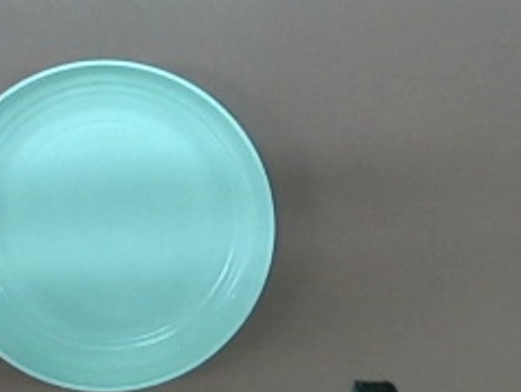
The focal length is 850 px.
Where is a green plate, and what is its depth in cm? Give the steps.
Position in the image: (108, 213)
Edge pixels: (105, 62), (105, 390)
Apparent size = 390 − 62 = 328 px
Physical size ≈ 19.5 cm
Distance from the camera = focal length × physical size / apparent size = 850 × 19.5 / 328 = 50.5 cm
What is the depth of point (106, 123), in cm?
51.2
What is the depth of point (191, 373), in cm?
52.8
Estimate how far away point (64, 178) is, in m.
0.51
